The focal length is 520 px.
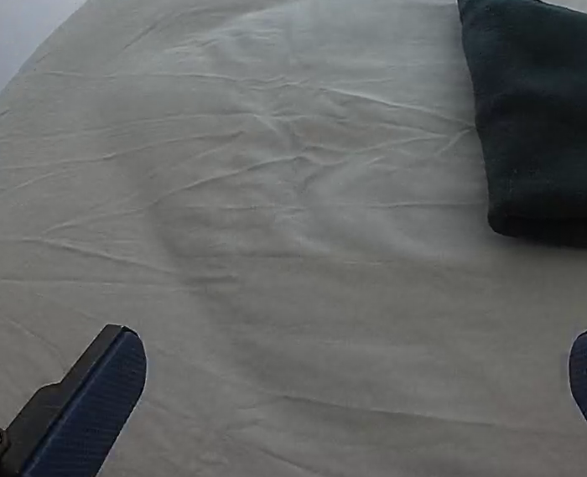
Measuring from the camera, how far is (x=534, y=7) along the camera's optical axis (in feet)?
1.50

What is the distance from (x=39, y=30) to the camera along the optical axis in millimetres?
1327

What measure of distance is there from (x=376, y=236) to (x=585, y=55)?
0.944 ft

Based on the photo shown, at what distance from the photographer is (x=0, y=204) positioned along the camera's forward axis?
0.41 metres

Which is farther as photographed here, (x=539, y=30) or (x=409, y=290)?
(x=539, y=30)

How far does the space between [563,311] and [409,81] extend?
0.791 feet

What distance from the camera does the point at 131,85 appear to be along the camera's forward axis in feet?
1.56

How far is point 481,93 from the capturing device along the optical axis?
386 mm

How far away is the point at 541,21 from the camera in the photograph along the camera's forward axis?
0.44 metres

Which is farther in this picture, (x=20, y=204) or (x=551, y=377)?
(x=20, y=204)

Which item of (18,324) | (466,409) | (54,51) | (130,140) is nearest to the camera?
(466,409)

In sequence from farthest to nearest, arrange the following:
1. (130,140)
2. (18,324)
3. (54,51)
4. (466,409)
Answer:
(54,51) → (130,140) → (18,324) → (466,409)

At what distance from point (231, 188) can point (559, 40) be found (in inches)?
13.31

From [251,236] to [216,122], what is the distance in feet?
0.42

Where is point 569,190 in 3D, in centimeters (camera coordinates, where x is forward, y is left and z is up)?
(29.9, -17.7, 2.8)

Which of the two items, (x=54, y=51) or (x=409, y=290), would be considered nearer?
(x=409, y=290)

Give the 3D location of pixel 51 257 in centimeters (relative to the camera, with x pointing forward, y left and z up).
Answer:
(35.9, 18.2, -1.8)

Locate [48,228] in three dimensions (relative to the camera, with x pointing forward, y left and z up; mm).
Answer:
(379, 195, 4)

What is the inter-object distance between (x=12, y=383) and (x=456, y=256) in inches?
11.62

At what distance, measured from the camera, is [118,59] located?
51.6cm

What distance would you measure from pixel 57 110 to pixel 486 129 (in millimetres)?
412

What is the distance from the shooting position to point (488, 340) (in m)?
0.27

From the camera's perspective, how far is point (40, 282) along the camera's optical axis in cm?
34.6
